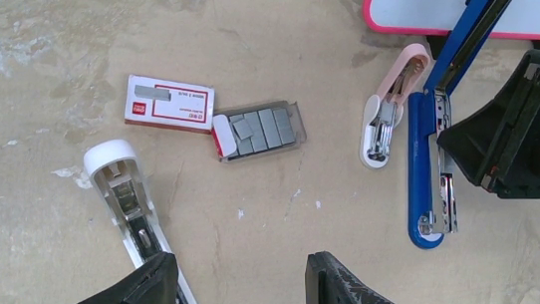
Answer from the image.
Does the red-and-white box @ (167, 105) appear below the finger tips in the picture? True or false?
false
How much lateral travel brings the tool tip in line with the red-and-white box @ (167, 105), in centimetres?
left 7.3 centimetres
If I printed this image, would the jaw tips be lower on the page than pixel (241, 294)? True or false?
false
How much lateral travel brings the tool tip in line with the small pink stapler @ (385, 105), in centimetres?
right 11.4 centimetres
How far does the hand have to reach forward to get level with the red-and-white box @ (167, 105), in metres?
0.198 metres
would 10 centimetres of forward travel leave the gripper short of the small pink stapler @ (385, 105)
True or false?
true
